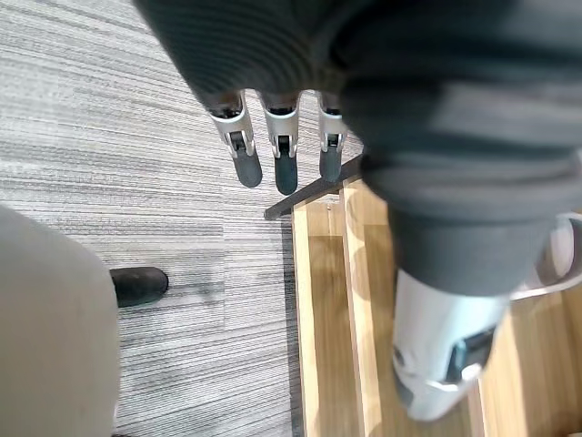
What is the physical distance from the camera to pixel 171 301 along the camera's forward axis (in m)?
0.518

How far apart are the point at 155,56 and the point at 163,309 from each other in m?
0.516

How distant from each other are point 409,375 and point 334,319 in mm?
530

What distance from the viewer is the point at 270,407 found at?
58.2 centimetres

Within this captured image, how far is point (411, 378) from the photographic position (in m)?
0.066

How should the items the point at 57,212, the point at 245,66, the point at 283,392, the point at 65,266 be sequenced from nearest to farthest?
the point at 245,66, the point at 65,266, the point at 57,212, the point at 283,392

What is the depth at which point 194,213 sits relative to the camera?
0.564m

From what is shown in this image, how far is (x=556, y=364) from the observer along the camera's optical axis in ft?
0.996

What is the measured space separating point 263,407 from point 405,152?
661 millimetres

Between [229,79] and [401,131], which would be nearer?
[401,131]

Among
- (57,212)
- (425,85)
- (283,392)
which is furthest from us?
(283,392)

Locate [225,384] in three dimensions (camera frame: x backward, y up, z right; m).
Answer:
(-0.543, -0.315, -0.147)

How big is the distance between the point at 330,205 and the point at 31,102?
57.2cm

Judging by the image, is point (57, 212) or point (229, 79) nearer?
point (229, 79)

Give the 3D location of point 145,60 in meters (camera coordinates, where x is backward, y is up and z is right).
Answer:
(-0.565, 0.339, -0.317)

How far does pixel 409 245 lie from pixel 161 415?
60.2cm

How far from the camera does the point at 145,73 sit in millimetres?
562

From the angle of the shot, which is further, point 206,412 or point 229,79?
point 206,412

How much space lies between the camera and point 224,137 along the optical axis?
12.7cm

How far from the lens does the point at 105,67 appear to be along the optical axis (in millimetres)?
528

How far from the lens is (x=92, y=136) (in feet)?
1.643

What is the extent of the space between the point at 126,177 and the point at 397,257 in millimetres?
576

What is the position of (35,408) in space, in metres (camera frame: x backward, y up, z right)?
(-0.134, -0.092, -0.133)
